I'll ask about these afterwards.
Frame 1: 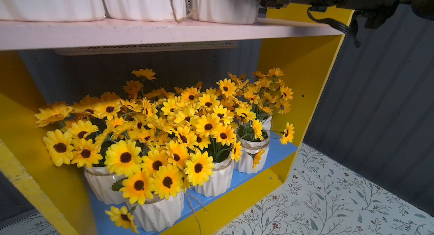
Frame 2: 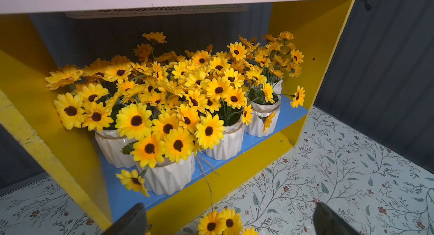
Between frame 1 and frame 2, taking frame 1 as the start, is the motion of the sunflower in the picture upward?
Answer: yes
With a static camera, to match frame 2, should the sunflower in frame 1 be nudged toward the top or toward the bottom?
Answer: toward the top
